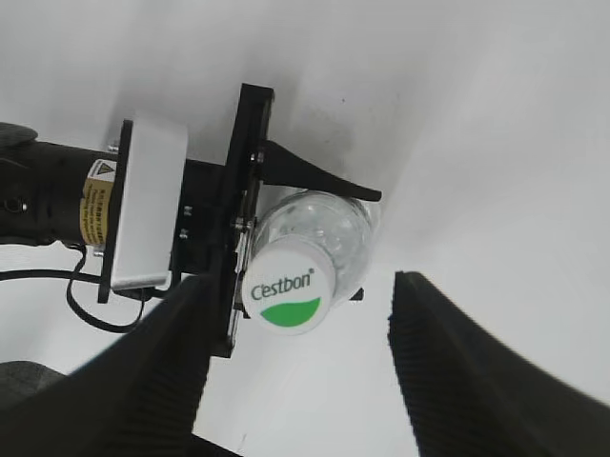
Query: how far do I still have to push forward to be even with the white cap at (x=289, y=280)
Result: 38 millimetres
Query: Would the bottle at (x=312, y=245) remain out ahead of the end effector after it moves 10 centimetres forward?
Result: no
